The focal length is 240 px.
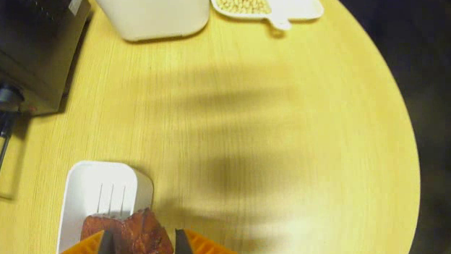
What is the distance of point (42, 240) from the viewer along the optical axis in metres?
0.18

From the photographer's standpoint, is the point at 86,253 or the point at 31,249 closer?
the point at 86,253

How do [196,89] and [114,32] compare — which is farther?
[114,32]

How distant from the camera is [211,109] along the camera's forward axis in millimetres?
244

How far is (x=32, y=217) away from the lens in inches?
7.66

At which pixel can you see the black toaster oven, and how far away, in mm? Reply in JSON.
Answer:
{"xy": [17, 29], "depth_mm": 156}

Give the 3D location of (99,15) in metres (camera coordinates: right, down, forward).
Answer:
(-0.195, -0.228, 0.324)

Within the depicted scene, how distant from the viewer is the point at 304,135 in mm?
229

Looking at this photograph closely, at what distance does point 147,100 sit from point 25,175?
0.20m

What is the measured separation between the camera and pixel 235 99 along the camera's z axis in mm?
246

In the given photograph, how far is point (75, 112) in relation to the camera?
0.24 m

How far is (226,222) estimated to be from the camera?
0.20 metres

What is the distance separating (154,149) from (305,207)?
0.538 feet

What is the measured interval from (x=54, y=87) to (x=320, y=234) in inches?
13.65

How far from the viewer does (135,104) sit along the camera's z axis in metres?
0.25

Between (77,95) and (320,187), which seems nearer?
(320,187)

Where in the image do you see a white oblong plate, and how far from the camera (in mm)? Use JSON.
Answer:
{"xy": [97, 198], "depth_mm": 203}

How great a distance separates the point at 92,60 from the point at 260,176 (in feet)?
0.89

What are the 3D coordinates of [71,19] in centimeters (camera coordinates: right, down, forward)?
(-19.9, -18.4, 25.0)
